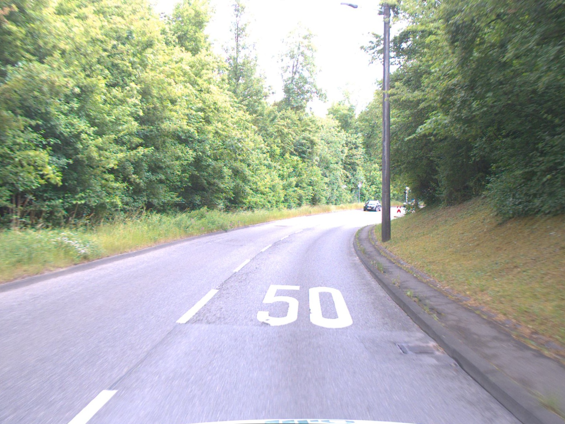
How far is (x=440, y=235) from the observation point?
18648 mm

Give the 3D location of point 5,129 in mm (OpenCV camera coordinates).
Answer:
(-5621, -1599, 11523)

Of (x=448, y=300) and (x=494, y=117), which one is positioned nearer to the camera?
(x=448, y=300)

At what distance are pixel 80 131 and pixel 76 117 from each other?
929 mm

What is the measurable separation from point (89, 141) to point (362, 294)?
9489 mm

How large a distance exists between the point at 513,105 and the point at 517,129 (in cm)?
145

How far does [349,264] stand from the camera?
54.3 feet

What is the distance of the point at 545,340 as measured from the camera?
6258 millimetres

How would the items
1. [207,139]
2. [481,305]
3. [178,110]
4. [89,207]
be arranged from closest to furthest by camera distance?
[481,305], [89,207], [178,110], [207,139]

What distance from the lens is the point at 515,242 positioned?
13.0 meters

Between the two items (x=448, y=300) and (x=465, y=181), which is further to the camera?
(x=465, y=181)

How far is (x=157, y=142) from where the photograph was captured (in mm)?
21101

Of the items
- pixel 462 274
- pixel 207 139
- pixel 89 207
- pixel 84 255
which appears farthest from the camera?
pixel 207 139

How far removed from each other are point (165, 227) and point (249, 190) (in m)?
19.2

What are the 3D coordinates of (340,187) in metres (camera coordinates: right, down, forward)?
(7.48, -2.95, 73.23)

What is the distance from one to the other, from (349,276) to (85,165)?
30.1 feet

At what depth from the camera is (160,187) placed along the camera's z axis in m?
26.9

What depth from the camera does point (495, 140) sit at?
736 inches

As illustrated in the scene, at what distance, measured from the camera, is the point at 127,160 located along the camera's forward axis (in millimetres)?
18069

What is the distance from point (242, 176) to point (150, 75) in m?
17.4

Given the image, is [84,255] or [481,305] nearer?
[481,305]

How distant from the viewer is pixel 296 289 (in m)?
11.3

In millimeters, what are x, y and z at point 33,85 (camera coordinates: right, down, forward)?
(-5124, -2485, 11710)
